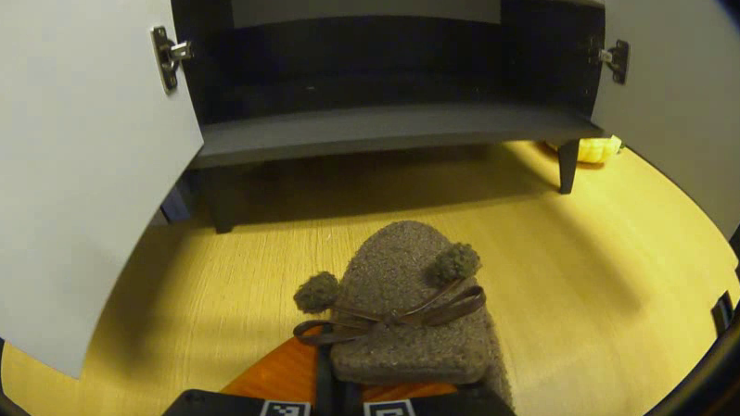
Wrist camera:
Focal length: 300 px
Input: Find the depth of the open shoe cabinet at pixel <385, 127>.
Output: The camera is separated from the open shoe cabinet at pixel <385, 127> by 27.3cm.
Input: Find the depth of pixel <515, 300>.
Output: The camera is separated from pixel <515, 300> by 25.6cm.
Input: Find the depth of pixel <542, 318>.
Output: The camera is separated from pixel <542, 318> by 23.5cm.
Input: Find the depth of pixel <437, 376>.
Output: The camera is separated from pixel <437, 376> by 9.8cm.
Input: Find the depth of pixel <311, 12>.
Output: The camera is separated from pixel <311, 12> by 38.7cm.
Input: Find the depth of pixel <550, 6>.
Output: The camera is separated from pixel <550, 6> by 27.8cm.
